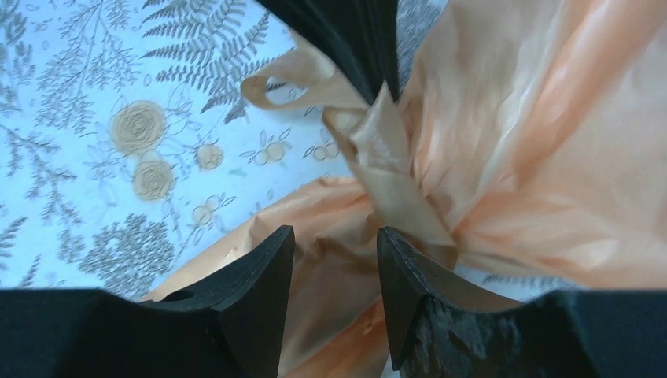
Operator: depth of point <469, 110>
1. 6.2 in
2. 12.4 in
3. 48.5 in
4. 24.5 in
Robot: 1
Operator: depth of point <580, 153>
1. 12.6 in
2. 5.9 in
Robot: 2
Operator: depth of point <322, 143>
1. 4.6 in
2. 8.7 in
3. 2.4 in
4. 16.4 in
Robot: 2
